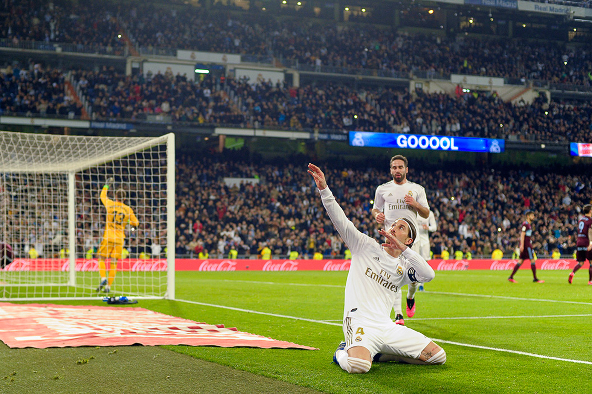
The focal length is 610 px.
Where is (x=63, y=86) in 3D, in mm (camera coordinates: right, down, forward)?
(-12271, -5848, 31922)

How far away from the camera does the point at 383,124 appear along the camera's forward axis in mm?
36750

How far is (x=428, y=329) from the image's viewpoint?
319 inches

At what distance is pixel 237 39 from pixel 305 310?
100ft

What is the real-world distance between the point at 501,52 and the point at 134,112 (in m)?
26.9

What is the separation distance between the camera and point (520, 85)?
138 feet

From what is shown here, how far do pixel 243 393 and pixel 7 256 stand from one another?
15263 millimetres

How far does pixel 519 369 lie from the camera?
5.39 m

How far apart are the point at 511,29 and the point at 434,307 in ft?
132

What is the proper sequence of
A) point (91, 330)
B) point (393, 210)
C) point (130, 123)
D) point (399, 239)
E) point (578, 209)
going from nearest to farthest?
point (399, 239) < point (91, 330) < point (393, 210) < point (130, 123) < point (578, 209)

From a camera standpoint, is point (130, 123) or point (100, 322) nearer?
point (100, 322)

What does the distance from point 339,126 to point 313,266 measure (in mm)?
11555

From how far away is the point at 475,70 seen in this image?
42.1 metres

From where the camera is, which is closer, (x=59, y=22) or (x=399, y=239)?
(x=399, y=239)

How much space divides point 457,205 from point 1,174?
25273mm

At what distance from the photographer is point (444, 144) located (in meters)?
34.8

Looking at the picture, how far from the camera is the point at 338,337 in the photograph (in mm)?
7375

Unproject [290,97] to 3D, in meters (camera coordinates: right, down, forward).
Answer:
(-0.33, -6.03, 36.56)

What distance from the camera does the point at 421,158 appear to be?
3897 cm

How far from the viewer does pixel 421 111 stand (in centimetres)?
3850

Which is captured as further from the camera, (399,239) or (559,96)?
(559,96)

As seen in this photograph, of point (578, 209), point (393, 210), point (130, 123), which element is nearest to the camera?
point (393, 210)

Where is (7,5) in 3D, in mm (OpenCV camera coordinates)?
(-16653, -11033, 34969)
